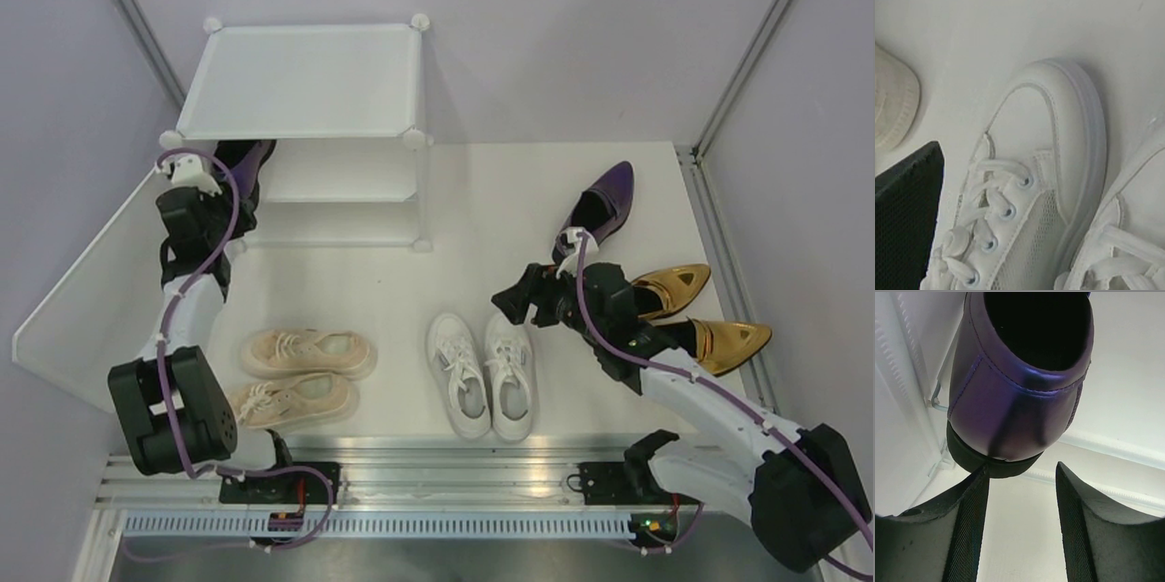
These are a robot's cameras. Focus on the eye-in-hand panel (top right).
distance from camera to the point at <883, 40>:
47.0 centimeters
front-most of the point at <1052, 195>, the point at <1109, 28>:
The point at <1052, 195>
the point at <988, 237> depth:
26.6 centimeters
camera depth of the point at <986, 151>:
29.9 centimeters
